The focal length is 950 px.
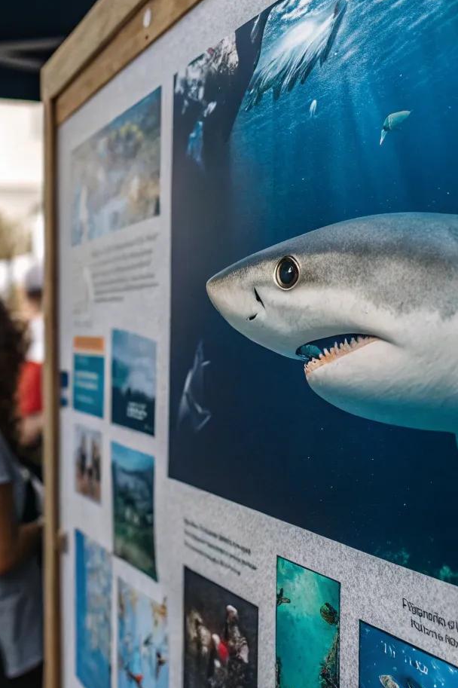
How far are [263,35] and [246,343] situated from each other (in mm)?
423

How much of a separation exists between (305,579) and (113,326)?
895 mm

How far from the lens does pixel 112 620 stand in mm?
1992

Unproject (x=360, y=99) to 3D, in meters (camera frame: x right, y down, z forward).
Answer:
(0.15, -0.28, 1.12)

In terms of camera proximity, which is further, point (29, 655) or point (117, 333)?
point (29, 655)

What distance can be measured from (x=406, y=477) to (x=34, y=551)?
1800 mm

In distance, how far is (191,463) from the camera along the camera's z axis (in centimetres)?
158

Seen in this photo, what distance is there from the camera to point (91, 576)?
2155mm

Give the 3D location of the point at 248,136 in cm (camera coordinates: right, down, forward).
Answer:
(3, -29, 138)

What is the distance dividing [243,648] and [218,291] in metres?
0.54

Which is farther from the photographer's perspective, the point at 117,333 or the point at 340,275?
the point at 117,333

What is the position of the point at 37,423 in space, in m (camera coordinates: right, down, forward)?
(-0.79, 0.33, 3.87)

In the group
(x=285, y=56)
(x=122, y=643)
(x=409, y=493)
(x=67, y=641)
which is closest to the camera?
(x=409, y=493)

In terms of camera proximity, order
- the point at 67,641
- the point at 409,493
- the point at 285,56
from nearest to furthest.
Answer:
the point at 409,493, the point at 285,56, the point at 67,641

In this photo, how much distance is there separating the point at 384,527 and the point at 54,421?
152cm

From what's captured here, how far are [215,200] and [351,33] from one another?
15.9 inches

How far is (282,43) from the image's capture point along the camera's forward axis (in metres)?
1.30

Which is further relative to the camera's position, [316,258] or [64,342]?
[64,342]

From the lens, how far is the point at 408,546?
1.03 meters

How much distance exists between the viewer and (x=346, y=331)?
1.08 metres

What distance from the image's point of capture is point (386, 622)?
107 centimetres

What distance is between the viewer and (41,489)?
10.1ft

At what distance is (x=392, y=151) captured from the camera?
1.06 meters
